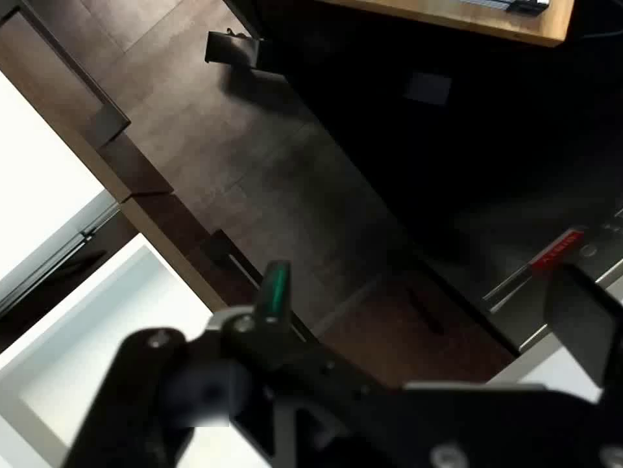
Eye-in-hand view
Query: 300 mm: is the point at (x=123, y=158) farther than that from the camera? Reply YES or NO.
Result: YES.
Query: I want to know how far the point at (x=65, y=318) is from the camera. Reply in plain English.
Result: About 634 mm from the camera.
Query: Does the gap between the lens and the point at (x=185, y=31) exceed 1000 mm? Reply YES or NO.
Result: YES.
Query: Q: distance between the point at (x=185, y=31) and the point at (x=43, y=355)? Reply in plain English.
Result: Around 1152 mm.
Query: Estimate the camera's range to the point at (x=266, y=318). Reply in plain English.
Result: Its depth is about 123 mm.
